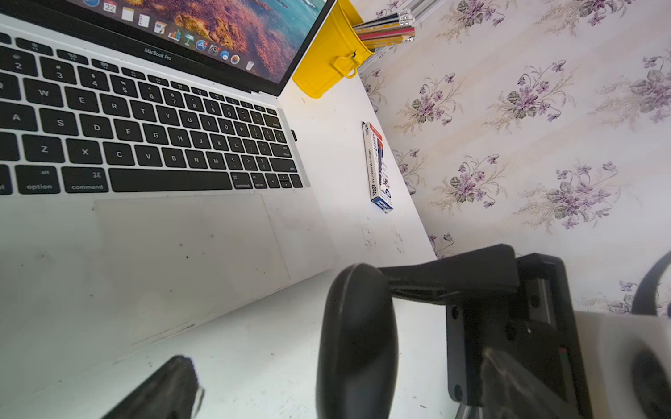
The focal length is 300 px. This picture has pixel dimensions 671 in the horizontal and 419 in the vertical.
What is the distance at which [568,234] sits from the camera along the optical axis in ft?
2.062

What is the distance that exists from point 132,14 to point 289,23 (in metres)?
0.147

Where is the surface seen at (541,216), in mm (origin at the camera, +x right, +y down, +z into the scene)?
(452, 14, 650)

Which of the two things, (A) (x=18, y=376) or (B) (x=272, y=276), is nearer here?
(A) (x=18, y=376)

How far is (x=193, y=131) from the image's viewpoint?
10.38 inches

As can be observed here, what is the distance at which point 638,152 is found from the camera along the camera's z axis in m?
0.564

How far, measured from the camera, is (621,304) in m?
0.592

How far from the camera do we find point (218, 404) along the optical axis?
20.5cm

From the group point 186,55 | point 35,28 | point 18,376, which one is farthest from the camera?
point 186,55

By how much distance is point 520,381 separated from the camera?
79 mm

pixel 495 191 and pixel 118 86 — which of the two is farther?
pixel 495 191

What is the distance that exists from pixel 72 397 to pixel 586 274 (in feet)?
2.619

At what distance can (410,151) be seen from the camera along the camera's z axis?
78.4cm

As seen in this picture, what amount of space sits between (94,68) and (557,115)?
77.0 cm

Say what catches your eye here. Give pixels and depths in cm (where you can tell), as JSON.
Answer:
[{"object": "wireless mouse receiver", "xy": [293, 134], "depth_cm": 38.9}, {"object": "black oval mouse", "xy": [353, 363]}]

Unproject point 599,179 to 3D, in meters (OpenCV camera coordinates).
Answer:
(0.535, -0.058, 0.596)

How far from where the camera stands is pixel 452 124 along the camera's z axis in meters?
0.730

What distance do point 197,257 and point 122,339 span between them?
0.213ft
